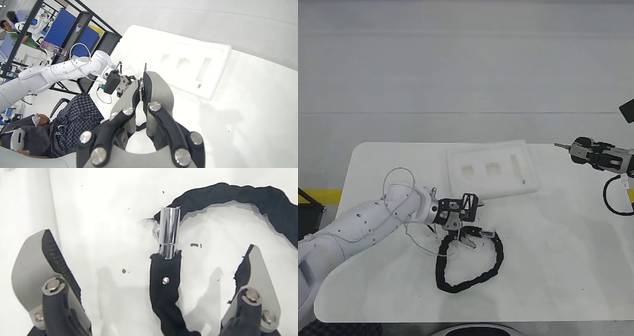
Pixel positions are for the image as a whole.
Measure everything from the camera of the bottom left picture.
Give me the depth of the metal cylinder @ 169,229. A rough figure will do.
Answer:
It's roughly 17 cm from the lens.
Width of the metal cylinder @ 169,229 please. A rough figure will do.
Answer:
Best guess: 2 cm.
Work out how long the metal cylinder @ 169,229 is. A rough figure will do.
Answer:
I'd guess 5 cm.
